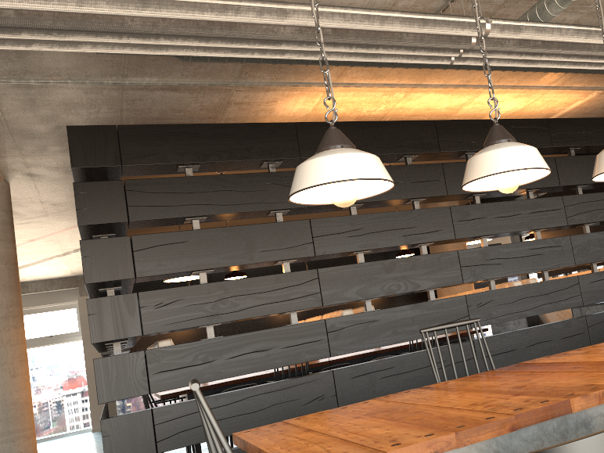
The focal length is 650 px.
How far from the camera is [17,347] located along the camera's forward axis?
7074 millimetres

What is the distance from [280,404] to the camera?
4846 millimetres

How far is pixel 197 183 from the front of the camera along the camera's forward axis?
198 inches

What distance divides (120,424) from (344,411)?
98.2 inches

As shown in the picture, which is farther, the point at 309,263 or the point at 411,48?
the point at 309,263

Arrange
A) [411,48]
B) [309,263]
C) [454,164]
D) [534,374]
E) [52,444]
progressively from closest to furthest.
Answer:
[534,374], [411,48], [454,164], [309,263], [52,444]

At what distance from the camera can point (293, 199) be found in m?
2.33

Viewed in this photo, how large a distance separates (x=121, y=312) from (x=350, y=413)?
2648mm

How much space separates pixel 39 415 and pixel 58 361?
1058 millimetres

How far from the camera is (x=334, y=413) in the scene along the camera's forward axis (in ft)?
8.33

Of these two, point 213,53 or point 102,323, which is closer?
point 213,53

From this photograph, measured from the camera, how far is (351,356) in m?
5.08

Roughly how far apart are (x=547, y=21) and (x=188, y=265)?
2948 millimetres

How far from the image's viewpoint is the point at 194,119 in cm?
609

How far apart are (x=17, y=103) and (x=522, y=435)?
4724 millimetres

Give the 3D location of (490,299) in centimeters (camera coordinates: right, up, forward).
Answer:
(159, -63, 540)

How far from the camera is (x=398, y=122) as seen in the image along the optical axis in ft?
18.1

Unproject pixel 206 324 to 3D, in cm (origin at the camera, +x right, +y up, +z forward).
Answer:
(-62, -68, 484)

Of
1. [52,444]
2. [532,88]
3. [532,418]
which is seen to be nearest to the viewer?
[532,418]

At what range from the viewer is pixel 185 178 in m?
5.01

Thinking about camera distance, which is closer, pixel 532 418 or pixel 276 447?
pixel 532 418

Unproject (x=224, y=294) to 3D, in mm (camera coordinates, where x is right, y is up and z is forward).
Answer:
(-509, -482, 4911)

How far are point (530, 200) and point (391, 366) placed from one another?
201 centimetres
